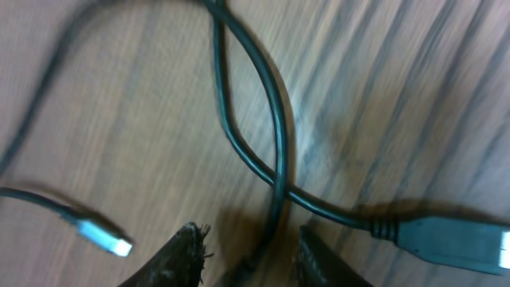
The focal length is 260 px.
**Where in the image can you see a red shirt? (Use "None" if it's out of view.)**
None

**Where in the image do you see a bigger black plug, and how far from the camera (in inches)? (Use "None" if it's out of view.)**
x=454, y=238, 3.1 inches

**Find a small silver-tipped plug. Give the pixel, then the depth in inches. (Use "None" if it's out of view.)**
x=104, y=237, 5.2 inches

